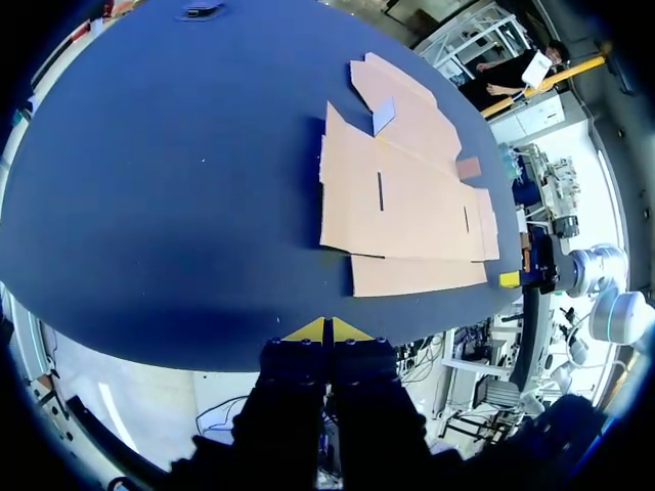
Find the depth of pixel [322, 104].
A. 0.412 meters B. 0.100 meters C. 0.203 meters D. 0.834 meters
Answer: C.
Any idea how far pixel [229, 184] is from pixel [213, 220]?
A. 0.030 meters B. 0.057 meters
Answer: A.
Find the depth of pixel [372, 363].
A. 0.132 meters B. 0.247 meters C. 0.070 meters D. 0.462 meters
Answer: C.
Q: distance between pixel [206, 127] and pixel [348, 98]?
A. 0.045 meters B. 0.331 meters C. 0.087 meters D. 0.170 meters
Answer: D.
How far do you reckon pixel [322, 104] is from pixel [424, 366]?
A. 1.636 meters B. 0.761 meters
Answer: A.
